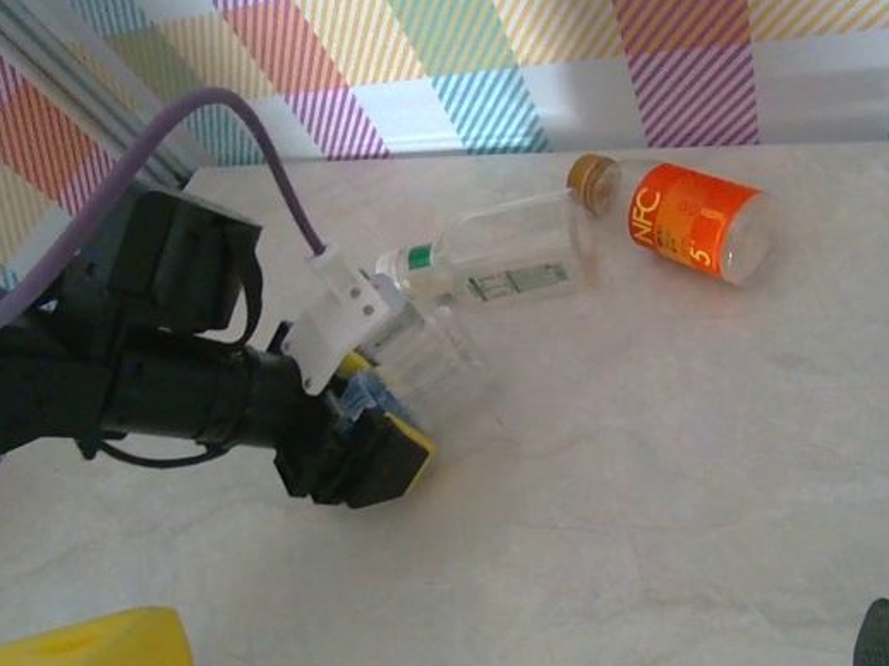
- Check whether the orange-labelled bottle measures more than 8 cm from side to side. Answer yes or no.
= no
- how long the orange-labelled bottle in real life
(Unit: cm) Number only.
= 15.3
